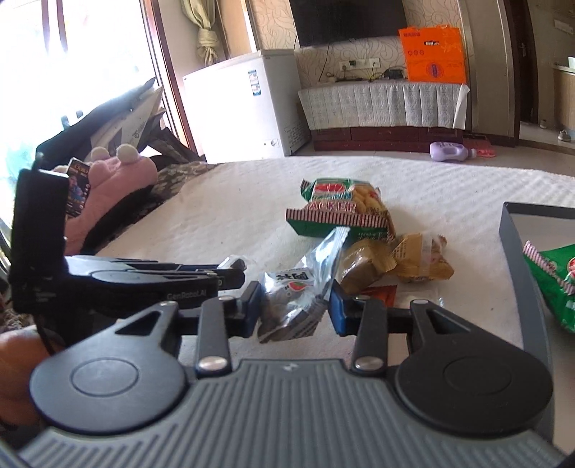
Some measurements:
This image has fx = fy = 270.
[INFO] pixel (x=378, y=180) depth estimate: 43 centimetres
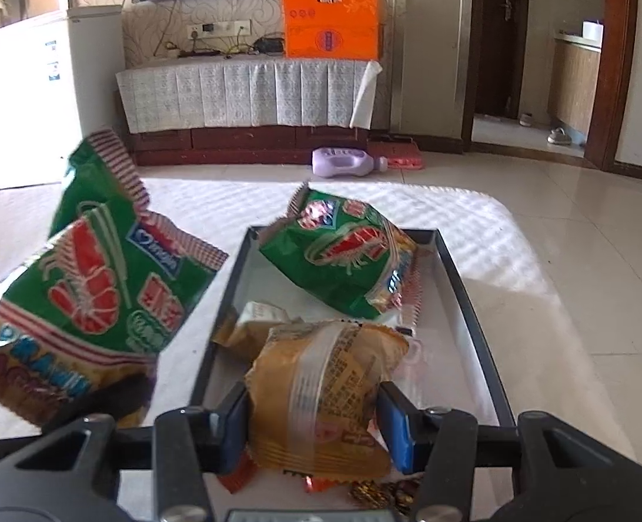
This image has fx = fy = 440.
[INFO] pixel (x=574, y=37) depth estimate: 263 centimetres
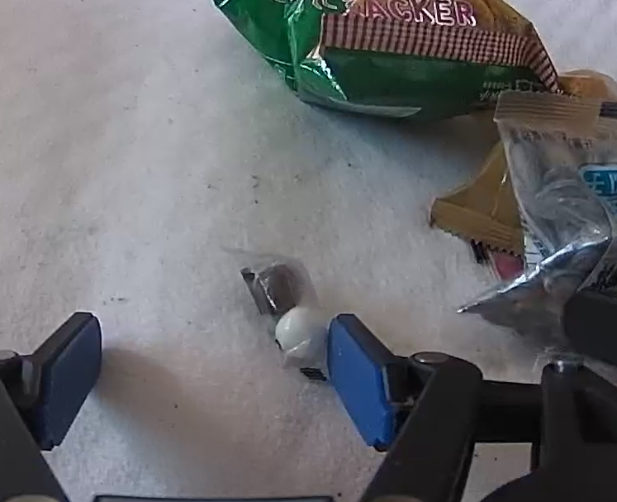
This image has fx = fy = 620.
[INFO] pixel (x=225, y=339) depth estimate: 18 centimetres
